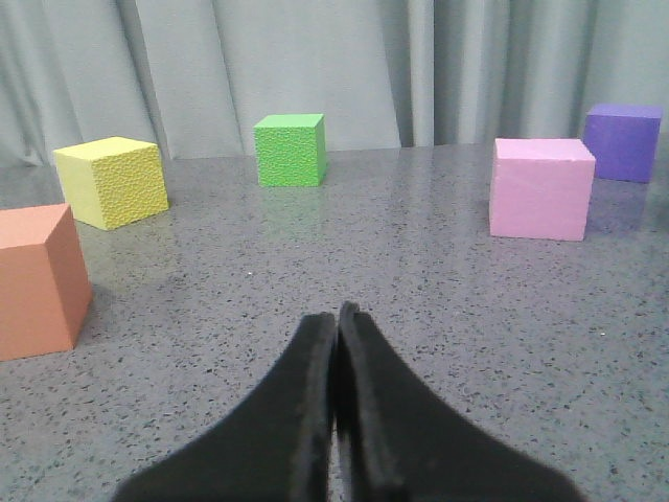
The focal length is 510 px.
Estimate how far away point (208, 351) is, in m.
0.265
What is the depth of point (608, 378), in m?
0.234
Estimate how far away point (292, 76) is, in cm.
60.7
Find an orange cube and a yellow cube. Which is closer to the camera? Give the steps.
Orange cube: at (45, 287), depth: about 25.8 cm
Yellow cube: at (112, 183), depth: about 41.7 cm
Depths: 25.8 < 41.7
Closer to the camera: orange cube
